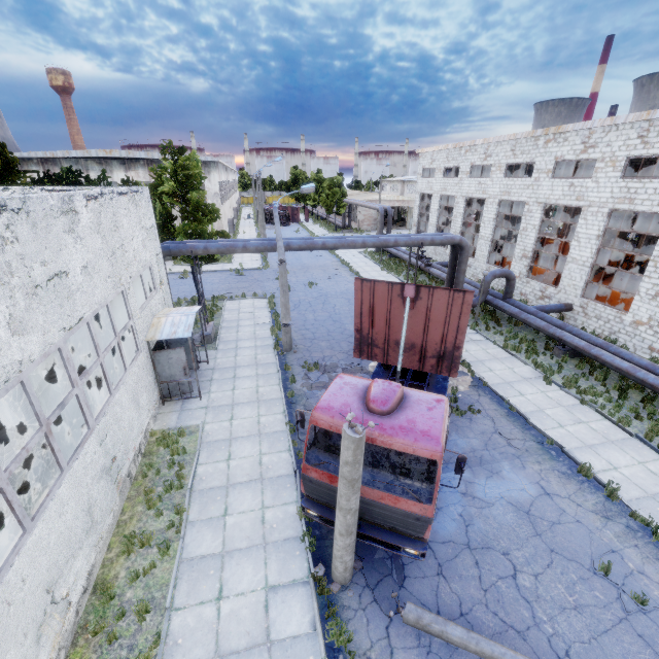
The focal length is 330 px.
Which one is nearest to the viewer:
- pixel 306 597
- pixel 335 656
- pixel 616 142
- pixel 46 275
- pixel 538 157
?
pixel 335 656

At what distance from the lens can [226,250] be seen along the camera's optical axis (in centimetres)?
1648

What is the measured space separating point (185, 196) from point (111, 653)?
68.0ft

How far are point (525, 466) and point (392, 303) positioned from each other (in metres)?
6.98

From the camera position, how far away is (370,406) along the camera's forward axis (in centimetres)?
707

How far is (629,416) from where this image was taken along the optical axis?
12.1 meters

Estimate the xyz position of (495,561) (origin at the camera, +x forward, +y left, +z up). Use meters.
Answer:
(7.91, -3.99, -5.58)

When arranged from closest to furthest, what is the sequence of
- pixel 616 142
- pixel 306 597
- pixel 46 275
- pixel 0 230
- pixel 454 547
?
pixel 0 230 < pixel 46 275 < pixel 306 597 < pixel 454 547 < pixel 616 142

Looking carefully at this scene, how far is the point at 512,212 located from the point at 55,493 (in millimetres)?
49792

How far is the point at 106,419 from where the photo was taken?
8703 mm

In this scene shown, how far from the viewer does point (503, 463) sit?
10.6 meters

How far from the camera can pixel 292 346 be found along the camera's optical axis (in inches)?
708

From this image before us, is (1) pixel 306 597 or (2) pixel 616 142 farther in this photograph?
(2) pixel 616 142

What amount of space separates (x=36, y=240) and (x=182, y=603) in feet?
26.7

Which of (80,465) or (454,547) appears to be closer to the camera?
(80,465)

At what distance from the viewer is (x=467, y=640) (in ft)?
20.7

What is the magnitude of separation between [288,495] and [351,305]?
52.6ft

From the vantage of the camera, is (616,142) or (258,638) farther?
(616,142)

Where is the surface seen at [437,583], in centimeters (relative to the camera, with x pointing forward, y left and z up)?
(748, -244, -577)

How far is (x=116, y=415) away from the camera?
931 centimetres

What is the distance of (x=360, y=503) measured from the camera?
692 centimetres

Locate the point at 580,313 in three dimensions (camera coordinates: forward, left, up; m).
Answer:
(20.28, -15.43, 0.98)

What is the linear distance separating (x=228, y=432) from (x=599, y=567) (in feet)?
36.1
